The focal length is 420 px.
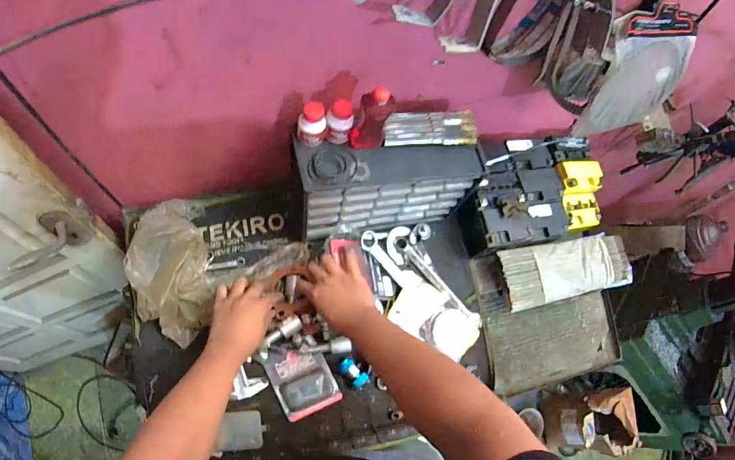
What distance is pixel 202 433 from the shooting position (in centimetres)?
39.8

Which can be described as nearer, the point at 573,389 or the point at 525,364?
the point at 525,364

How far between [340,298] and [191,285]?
268 millimetres

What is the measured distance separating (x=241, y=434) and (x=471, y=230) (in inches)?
22.90

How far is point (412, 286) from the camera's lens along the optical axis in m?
0.760

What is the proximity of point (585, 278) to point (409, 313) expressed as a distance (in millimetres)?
392

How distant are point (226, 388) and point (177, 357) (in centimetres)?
23.6

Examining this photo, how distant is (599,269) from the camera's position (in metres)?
0.797

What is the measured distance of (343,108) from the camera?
0.560 m

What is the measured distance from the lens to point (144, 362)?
2.070ft

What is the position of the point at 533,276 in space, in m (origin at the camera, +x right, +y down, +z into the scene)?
(0.327, 0.078, 0.767)

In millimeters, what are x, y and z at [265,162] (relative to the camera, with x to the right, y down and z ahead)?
(-187, -129, 760)

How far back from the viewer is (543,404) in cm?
152.4

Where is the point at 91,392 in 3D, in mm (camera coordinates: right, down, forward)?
(-1005, 579, 1197)

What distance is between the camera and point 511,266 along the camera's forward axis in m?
0.767

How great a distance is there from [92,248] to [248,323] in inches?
15.08

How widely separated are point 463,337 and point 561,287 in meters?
0.235

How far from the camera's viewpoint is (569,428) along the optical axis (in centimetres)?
122.0

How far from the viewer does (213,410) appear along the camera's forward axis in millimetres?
443
